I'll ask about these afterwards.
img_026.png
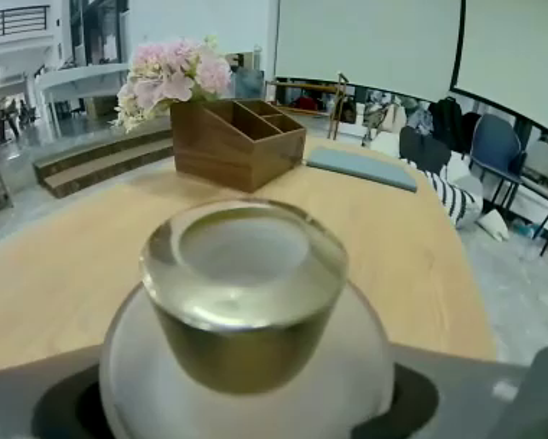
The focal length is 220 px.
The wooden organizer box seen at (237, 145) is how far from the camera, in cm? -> 25.2 centimetres.
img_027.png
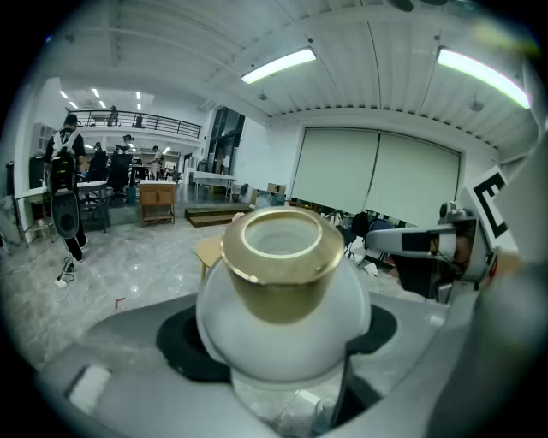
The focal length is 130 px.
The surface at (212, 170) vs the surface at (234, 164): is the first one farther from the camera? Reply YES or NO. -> YES.
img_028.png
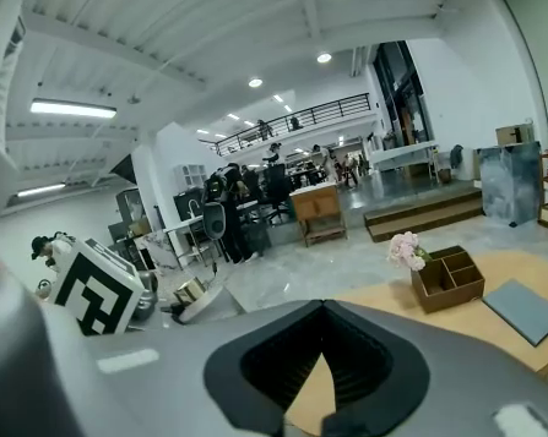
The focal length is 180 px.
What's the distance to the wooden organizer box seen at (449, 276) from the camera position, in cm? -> Estimated at 36.8 centimetres.
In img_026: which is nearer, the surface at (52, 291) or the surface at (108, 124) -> That would be the surface at (52, 291).
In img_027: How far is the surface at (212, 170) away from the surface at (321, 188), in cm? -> Roughly 509.7 centimetres.
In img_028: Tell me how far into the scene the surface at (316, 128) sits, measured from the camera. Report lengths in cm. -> 510.3 centimetres, roughly.
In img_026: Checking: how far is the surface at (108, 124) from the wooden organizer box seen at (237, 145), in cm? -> Roughly 251.4 centimetres.
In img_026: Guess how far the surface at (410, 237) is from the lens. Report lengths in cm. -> 24.3 centimetres, roughly.
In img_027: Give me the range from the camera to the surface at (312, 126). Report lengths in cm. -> 252.5 centimetres from the camera.
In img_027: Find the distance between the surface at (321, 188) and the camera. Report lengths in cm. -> 265.6 centimetres.
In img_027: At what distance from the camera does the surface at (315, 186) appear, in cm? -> I'd estimate 272.8 centimetres.
